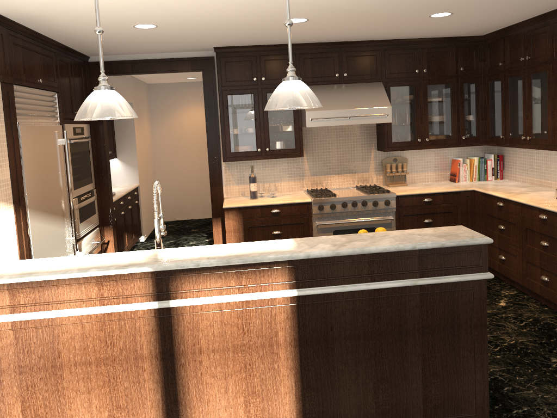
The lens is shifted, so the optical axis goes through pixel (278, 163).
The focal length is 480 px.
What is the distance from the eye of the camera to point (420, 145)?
550 cm

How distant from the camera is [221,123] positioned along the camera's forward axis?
5.28 m

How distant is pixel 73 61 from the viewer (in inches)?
191

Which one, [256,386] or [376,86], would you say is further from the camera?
[376,86]

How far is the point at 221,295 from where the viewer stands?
2.36m

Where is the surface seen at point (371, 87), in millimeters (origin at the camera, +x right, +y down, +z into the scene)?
(1035, -839, 5328)

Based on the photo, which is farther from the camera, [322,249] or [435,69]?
[435,69]

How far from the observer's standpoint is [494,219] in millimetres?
4924

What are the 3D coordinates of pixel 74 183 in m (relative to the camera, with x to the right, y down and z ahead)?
(-1.97, 0.19, 4.62)

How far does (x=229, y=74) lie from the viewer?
17.2 ft

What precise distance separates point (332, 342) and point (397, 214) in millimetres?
2987

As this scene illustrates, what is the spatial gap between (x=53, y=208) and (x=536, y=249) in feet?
13.8

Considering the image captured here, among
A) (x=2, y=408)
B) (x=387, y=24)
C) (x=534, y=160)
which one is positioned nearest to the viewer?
(x=2, y=408)

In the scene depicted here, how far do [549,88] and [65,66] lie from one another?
4548 millimetres

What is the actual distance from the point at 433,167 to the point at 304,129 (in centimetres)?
165

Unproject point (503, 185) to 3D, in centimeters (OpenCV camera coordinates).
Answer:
(247, 24, 527)

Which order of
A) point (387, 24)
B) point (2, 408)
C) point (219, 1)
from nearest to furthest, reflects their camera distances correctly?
point (2, 408), point (219, 1), point (387, 24)

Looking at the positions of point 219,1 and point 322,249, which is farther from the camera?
point 219,1

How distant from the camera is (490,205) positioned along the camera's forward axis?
4964 mm

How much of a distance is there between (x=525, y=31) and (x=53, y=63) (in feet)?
14.7

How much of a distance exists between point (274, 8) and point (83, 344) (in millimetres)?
2571

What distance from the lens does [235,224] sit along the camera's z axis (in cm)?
506

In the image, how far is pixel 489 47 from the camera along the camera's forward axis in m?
5.35
